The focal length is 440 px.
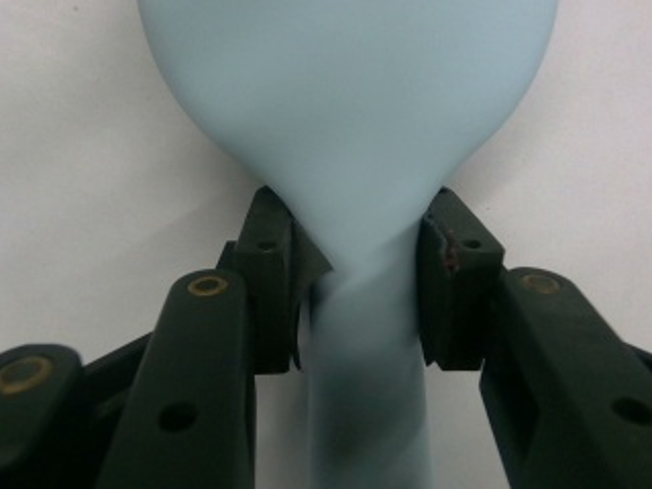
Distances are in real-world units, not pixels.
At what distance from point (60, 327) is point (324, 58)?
9.1cm

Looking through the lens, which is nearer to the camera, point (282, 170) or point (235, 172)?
point (282, 170)

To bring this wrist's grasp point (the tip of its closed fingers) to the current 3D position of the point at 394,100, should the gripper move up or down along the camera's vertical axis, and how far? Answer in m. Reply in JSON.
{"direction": "up", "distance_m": 0.020}

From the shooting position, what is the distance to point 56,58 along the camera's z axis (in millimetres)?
105

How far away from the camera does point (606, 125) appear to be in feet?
0.357

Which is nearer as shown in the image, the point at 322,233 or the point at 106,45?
the point at 322,233

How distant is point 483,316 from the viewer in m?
0.076

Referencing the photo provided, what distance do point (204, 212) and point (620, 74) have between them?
4.25 inches

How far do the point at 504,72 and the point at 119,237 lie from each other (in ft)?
0.301

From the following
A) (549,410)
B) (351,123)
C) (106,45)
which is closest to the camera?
(549,410)

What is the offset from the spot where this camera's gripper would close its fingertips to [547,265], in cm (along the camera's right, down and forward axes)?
(5.0, 1.0, 0.3)

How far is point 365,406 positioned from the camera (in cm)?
8.8

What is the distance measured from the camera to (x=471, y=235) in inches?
3.11

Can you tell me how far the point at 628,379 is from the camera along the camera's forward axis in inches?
2.11

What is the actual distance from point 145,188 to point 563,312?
0.093 m

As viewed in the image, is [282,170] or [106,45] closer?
[282,170]

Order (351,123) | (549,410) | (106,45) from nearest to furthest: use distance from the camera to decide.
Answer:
(549,410)
(351,123)
(106,45)

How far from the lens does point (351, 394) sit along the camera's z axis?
0.088 meters

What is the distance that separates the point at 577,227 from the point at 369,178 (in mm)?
64

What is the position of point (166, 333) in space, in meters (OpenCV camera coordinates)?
(-0.023, 0.013, 0.063)

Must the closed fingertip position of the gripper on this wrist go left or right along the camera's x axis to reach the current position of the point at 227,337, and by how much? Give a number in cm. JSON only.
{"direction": "left", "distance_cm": 1.9}

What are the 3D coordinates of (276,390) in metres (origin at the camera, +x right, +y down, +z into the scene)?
(-0.012, 0.036, 0.110)

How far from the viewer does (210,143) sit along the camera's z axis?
10.7 centimetres

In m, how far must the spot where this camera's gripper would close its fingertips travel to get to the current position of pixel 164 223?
0.045

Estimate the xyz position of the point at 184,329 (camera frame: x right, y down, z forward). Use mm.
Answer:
(-20, 12, 63)

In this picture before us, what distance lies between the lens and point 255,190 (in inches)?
4.26
